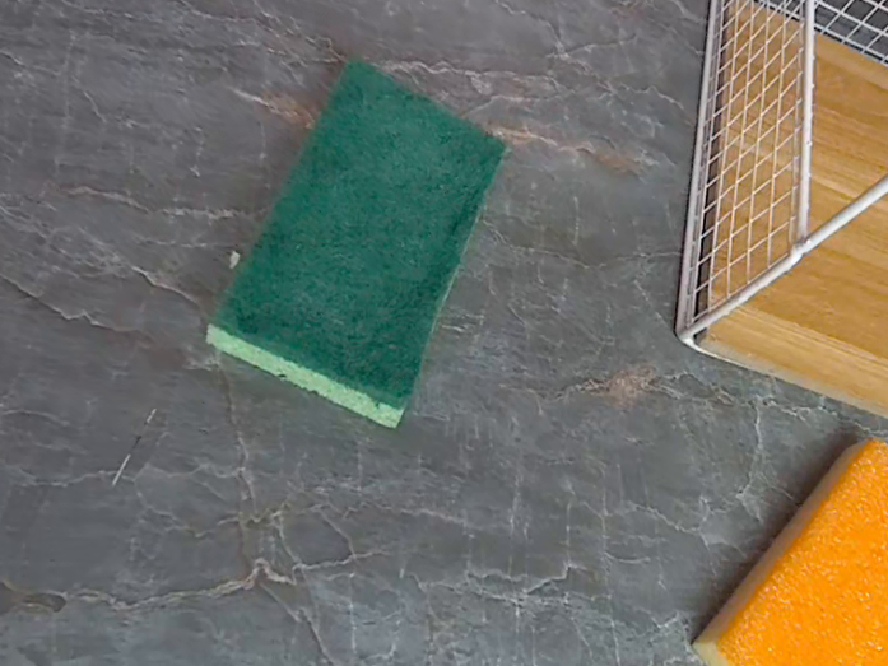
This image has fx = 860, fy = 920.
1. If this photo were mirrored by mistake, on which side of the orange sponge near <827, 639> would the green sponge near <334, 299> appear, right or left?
Right
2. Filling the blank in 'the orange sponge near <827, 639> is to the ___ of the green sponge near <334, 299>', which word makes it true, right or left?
Right
